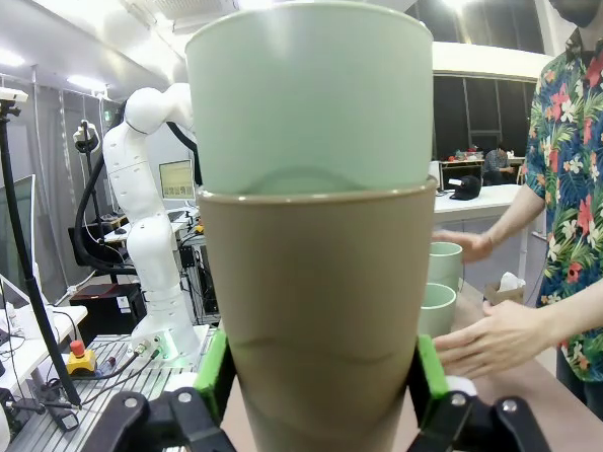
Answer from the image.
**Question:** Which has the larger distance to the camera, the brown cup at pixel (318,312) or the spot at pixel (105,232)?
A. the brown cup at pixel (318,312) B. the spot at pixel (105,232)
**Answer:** B

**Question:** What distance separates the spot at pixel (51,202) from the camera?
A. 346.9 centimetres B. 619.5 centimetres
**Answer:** A

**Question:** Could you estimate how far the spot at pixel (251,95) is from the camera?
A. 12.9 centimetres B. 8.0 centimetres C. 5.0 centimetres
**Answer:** B

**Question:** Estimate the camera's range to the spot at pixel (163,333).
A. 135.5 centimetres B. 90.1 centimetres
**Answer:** B

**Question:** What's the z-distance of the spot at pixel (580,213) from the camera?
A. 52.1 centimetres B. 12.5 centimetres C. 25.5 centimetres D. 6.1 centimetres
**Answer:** A

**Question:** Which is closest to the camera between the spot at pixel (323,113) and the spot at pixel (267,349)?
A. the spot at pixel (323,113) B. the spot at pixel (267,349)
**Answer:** A

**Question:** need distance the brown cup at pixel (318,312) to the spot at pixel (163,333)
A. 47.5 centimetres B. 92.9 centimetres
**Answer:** B

